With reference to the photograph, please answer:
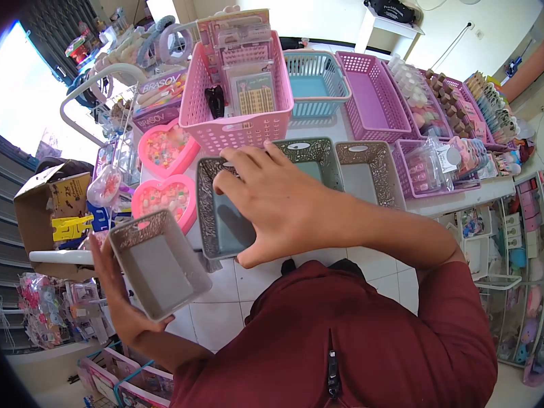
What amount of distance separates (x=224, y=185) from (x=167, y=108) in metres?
0.285

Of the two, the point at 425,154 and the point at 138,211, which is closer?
the point at 425,154

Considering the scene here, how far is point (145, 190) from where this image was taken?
371 mm

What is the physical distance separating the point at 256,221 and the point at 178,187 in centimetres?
24.4

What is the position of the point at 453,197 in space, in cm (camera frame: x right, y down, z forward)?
(43.9, -1.4, 36.6)

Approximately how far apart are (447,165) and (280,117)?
30.3 centimetres

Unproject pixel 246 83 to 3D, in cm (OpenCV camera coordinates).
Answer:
(-5.4, -23.6, 36.3)

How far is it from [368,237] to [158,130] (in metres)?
0.450

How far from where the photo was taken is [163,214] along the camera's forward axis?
0.971 feet

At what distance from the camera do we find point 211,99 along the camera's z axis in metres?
0.405

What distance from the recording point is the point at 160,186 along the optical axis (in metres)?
0.363

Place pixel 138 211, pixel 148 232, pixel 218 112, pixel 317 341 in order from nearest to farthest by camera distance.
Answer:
pixel 317 341 → pixel 148 232 → pixel 138 211 → pixel 218 112

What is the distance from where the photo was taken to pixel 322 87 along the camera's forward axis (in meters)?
0.435

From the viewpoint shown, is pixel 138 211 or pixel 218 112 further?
pixel 218 112

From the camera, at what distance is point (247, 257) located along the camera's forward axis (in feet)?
0.741

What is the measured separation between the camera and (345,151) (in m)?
0.347

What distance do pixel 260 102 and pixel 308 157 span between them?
145 millimetres

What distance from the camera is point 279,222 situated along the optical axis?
0.193 m

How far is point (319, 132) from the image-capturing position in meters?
0.414

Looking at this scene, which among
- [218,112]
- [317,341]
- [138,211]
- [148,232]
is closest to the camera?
[317,341]

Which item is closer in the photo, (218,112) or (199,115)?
(199,115)

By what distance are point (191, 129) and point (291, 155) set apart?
0.180m

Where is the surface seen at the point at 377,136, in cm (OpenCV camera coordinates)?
(21.3, -13.7, 37.4)
